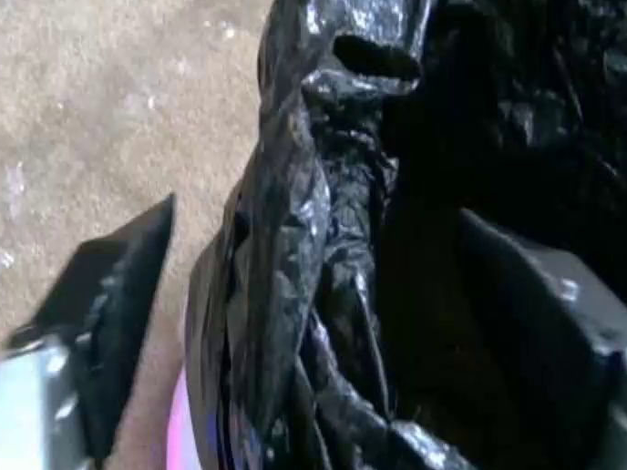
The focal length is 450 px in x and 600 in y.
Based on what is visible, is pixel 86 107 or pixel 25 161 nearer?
pixel 25 161

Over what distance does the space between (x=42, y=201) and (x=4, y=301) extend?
6.0 cm

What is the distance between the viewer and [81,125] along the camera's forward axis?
341mm

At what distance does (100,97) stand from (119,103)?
15mm

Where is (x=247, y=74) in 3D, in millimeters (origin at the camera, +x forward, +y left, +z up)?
(433, 65, 118)

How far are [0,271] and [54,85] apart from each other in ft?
0.41

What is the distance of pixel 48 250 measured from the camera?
0.30m

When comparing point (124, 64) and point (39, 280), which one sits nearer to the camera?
point (39, 280)

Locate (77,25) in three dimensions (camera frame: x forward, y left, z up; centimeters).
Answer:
(36.5, 20.3, 13.6)

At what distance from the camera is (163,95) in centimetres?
38.5

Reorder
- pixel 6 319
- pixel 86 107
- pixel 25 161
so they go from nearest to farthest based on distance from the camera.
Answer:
pixel 6 319 < pixel 25 161 < pixel 86 107

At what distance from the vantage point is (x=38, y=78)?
336 mm

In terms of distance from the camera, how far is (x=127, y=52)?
38.1cm

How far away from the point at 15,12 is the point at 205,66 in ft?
0.53

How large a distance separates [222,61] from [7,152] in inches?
7.79

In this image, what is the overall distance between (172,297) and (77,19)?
20.2 centimetres

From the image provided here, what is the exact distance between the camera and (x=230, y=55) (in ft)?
1.42

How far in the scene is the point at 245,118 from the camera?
0.42m

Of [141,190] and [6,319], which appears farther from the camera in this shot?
[141,190]

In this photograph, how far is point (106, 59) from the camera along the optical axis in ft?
1.21

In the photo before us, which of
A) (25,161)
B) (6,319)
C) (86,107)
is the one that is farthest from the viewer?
(86,107)

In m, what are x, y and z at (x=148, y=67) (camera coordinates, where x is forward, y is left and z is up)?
(0.386, 0.148, 0.112)

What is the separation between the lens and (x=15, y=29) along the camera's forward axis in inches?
13.32
